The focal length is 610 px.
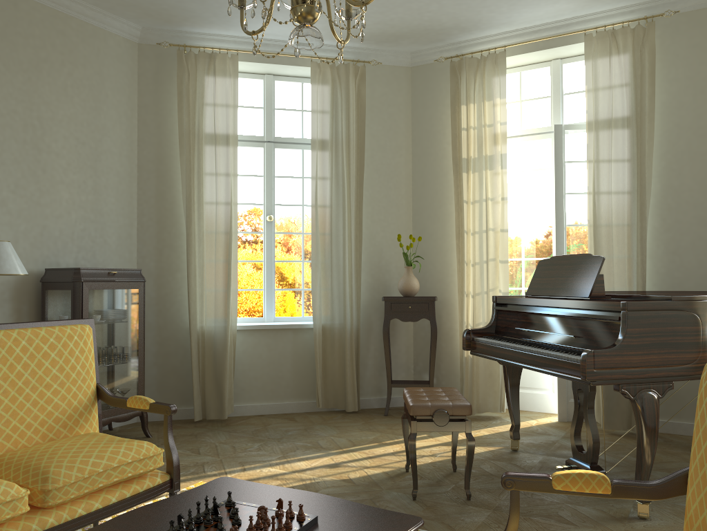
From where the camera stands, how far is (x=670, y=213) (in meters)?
5.11

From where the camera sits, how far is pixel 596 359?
10.3ft

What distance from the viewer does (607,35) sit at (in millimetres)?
5188

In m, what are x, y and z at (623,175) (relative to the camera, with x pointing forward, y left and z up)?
(5.16, -2.27, 0.75)

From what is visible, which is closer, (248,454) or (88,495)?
(88,495)

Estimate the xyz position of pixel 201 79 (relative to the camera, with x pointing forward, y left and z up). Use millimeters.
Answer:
(5659, 1401, 1720)

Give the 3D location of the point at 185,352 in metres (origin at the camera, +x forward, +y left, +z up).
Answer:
(5.72, 1.57, -0.82)

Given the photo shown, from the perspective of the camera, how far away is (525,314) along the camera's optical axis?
421 cm

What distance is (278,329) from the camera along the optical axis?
5944 mm

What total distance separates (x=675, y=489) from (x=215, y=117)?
4.93m

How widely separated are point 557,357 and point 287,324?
3.02 m

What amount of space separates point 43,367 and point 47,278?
212 cm

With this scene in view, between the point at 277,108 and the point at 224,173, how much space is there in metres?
1.10

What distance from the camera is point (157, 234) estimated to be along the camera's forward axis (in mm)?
5687

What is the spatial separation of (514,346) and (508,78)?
3.29m

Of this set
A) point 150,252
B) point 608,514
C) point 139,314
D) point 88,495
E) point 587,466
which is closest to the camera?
point 88,495

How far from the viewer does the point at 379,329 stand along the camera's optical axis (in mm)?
6195

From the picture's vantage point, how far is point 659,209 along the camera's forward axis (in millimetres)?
5152

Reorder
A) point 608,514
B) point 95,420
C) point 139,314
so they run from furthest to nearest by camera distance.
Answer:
point 139,314 > point 608,514 > point 95,420

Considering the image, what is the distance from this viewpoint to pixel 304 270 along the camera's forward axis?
6.33 meters

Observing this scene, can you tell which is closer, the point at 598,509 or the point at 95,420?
the point at 95,420

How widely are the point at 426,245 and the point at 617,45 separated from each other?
2.46 meters

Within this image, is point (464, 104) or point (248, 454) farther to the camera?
point (464, 104)
